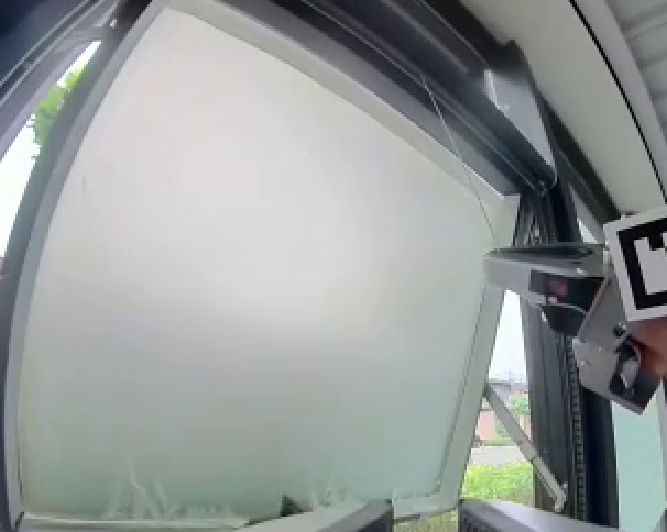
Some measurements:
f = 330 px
1. What's the distance to the surface at (241, 62) from the camera position, in centimetres? Format: JSON
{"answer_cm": 49.7}
2. Find the real distance, not the image one, between the surface at (205, 113) and the surface at (241, 62). (Unit: centimetres) Format: JSON
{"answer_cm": 10.1}
3. Depth to the surface at (379, 449), please. (Unit: centimetres) Format: JSON
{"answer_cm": 55.0}
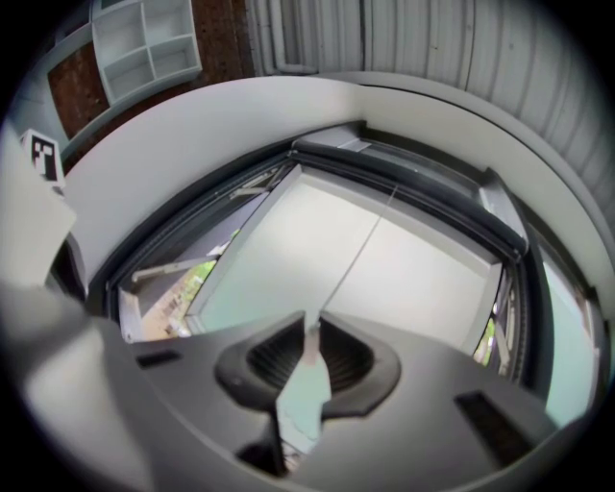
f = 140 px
4. What's the distance to the surface at (313, 201) from the camera position, in centimetres? Format: JSON
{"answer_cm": 51.4}
5. Find the real distance, not the image one, between the surface at (322, 134) and the surface at (205, 297). (Unit: centimetres) Format: JSON
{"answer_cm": 88.7}
6. Depth to the surface at (247, 270), please. (Unit: centimetres) Format: JSON
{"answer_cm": 48.3}
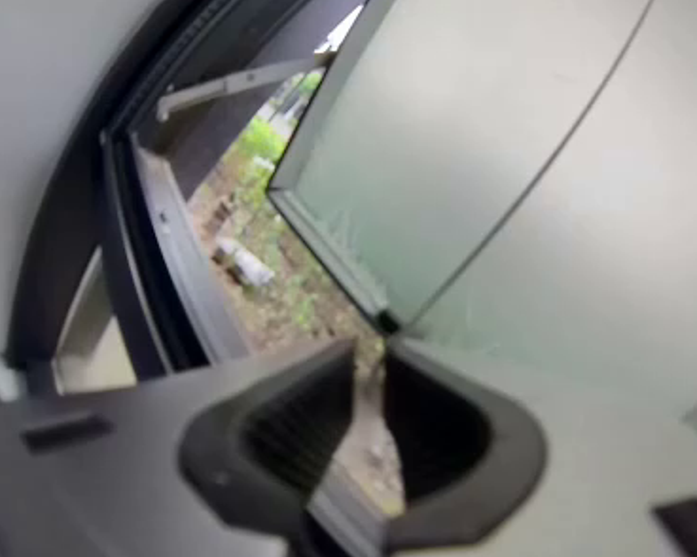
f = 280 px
7. What's the distance to the surface at (555, 326) from the camera position, in centimetres? Format: JSON
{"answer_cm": 33.1}
8. Find the real distance, not the image one, between the surface at (156, 357) and the surface at (428, 148). (Unit: centimetres) Format: JSON
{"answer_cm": 40.8}
9. Depth to the surface at (398, 292), please. (Unit: centimetres) Format: JSON
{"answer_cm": 46.3}
